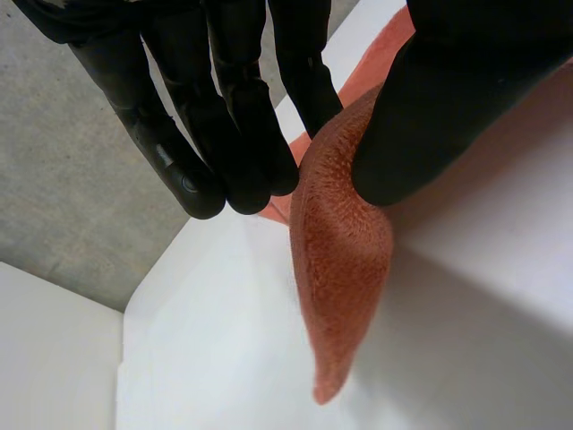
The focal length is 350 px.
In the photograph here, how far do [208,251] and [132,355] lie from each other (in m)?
0.186

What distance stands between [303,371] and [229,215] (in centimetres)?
31.9

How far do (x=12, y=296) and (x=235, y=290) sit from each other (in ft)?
1.220

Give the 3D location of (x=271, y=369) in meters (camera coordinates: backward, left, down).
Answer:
(-0.293, 0.013, 0.127)

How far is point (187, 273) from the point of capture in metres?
0.530

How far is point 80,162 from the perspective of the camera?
563mm

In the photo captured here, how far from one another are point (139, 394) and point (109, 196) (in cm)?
32.7

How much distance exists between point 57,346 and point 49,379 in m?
0.062

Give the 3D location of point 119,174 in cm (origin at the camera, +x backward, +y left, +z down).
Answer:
(-59.3, 28.4, -7.4)

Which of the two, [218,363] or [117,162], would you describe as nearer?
[218,363]

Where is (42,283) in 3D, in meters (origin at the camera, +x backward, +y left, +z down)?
(-0.589, 0.414, 0.111)

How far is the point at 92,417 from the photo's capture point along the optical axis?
1.410ft

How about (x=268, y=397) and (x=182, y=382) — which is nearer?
(x=268, y=397)

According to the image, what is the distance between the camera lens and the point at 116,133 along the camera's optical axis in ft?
1.875

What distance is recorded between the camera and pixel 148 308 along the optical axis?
0.563m

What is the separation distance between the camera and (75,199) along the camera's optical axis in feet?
1.896

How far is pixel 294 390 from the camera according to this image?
0.264 metres

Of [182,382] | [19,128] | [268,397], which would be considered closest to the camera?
[268,397]

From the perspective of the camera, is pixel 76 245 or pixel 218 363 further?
pixel 76 245

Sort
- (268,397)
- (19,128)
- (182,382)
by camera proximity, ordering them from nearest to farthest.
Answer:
(268,397), (182,382), (19,128)

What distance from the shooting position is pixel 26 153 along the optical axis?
20.90 inches

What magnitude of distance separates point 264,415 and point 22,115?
1.770 ft

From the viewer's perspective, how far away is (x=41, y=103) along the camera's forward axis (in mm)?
519
